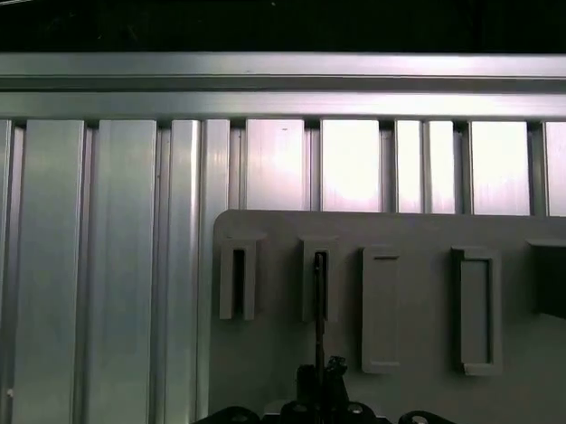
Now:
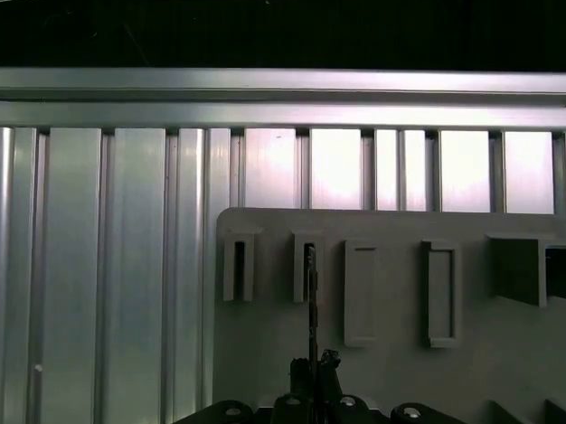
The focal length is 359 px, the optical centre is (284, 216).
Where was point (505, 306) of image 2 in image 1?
[551, 326]
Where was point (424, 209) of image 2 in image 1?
[453, 211]
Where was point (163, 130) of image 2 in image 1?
[153, 122]
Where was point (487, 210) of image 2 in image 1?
[527, 212]
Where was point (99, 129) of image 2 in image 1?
[81, 121]
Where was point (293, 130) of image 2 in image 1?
[301, 121]
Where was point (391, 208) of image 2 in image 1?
[415, 210]
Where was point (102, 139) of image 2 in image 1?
[85, 133]
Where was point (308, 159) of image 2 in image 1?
[319, 154]
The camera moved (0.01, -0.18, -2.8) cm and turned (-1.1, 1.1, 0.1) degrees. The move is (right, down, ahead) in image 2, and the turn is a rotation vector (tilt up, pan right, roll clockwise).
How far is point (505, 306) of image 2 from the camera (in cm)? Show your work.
Match in image 1: (551, 326)
Lens distortion: small
With the camera's turn undone = (551, 326) rotated by (1.1, -1.1, -0.1) degrees = (539, 317)
Parallax in x = 539 - 505 = 34 px
Pixels from centre = 539 - 284 = 255 px
Depth = (focal length × move right - pixels from centre × move ahead) / parallax = (359 × 0.01 - 255 × (-2.8)) / 34 = (3.59 - (-714)) / 34 = 717.59 / 34 = 21.1 cm
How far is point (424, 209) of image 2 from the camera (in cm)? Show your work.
Match in image 1: (453, 211)
Lens distortion: small
With the camera's turn undone = (453, 211) rotated by (1.1, -1.1, -0.1) degrees = (445, 204)
Parallax in x = 445 - 424 = 21 px
Pixels from centre = 445 - 284 = 161 px
Depth = (focal length × move right - pixels from centre × move ahead) / parallax = (359 × 0.01 - 161 × (-2.8)) / 21 = (3.59 - (-450.8)) / 21 = 454.39 / 21 = 21.6 cm
